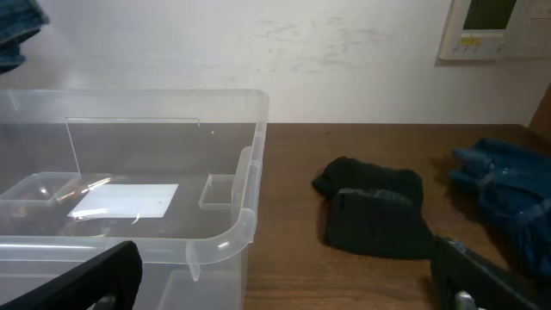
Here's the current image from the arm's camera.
I'd like the distance from the camera to the spot at (374, 217).

about 317 millimetres

I wonder if the spot at (325, 279) is further away from the camera than the spot at (71, 210). (yes/no)

no

I'm checking: the spot at (420, 85) further than 280 millimetres from the camera? (yes/no)

yes

From where this photo was taken, how far away is the spot at (90, 36)?

about 545 millimetres

Camera distance of the spot at (445, 250)?

about 81 millimetres

From this vantage point, how far off is the spot at (115, 187)?

about 406 millimetres

Could you tell me how far apart the spot at (325, 279) and the spot at (445, 250) really are?

about 221 millimetres

Determine the distance from the spot at (115, 187) to the spot at (374, 217).

about 358 millimetres

